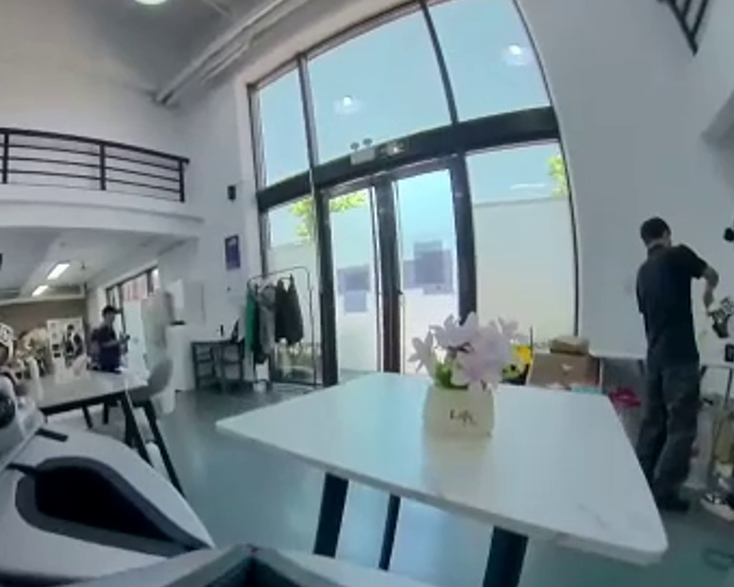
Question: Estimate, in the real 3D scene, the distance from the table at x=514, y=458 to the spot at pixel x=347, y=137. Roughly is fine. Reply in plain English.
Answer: The spot at pixel x=347, y=137 lies at a distance from the table at x=514, y=458 of about 389 cm.

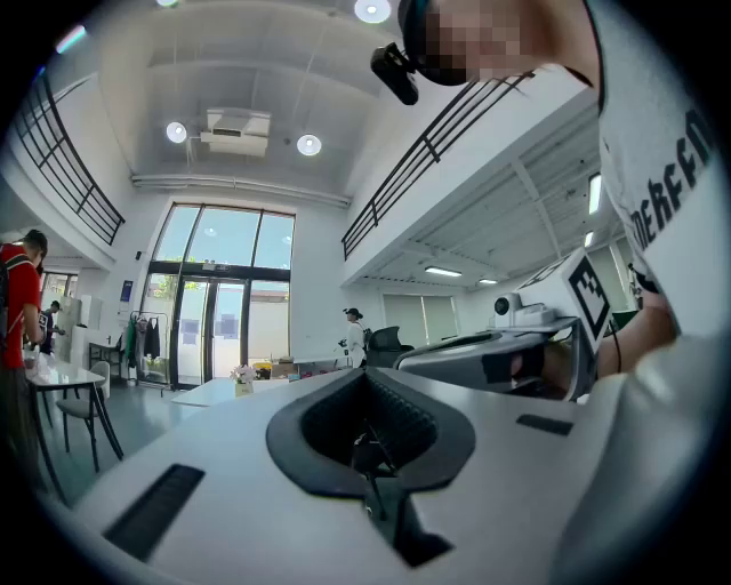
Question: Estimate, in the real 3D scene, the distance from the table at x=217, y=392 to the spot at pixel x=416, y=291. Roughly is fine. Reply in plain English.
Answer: The spot at pixel x=416, y=291 lies at a distance from the table at x=217, y=392 of about 500 cm.

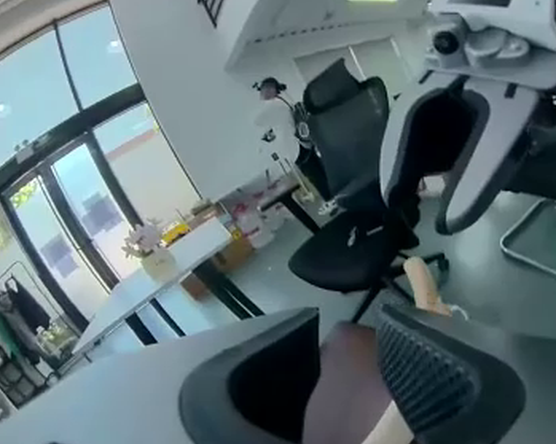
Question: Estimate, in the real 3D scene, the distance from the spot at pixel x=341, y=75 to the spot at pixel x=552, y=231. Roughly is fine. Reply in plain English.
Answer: The spot at pixel x=552, y=231 lies at a distance from the spot at pixel x=341, y=75 of about 123 cm.

